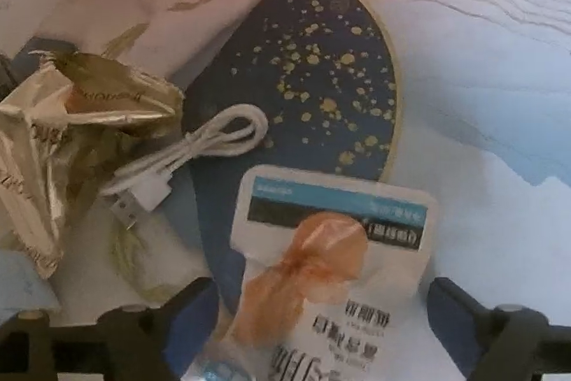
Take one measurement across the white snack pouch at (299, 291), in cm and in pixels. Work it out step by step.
Physical span: about 4.9 cm
Opposite edges: (243, 277), (400, 318)
Span in pixels = sqrt((400 - 243)^2 + (318 - 277)^2) = 162 px
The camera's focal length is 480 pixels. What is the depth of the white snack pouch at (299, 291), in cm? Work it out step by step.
Depth = focal length * physical span / span in pixels = 480 * 4.9 / 162 = 14.5 cm
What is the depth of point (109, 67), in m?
0.188
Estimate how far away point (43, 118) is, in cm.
16.7
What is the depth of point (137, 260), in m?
0.185
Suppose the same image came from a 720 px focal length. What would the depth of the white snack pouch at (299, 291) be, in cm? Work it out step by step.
Depth = focal length * physical span / span in pixels = 720 * 4.9 / 162 = 21.8 cm
